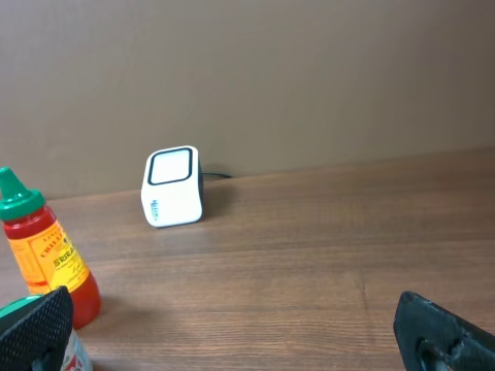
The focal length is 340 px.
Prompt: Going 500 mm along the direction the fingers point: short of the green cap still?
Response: No

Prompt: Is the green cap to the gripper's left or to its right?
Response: Left

